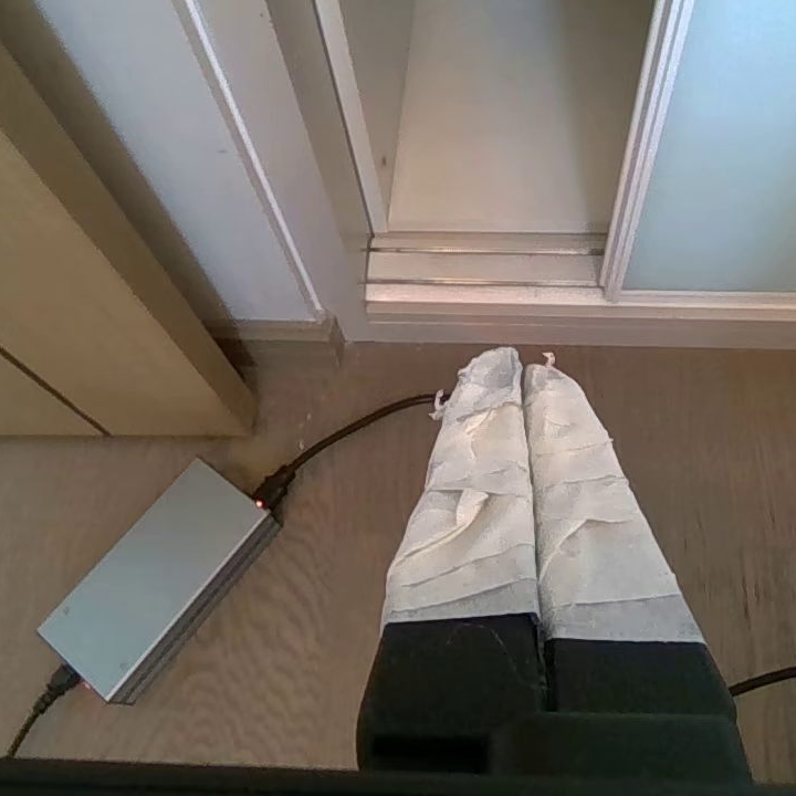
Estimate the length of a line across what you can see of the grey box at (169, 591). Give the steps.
Real size: about 10.9 cm
Endpoints: (116, 545), (201, 619)
Size in the image = sqrt((201 - 116)^2 + (619 - 545)^2) = 113 px
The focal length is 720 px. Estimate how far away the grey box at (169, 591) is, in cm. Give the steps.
Distance from the camera = focal length * real size / size in the image = 720 * 10.9 / 113 = 69.5 cm
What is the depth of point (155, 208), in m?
0.589
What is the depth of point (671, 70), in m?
0.495
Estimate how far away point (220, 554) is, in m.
0.676
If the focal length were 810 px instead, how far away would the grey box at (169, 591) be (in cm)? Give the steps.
Distance from the camera = focal length * real size / size in the image = 810 * 10.9 / 113 = 78.1 cm
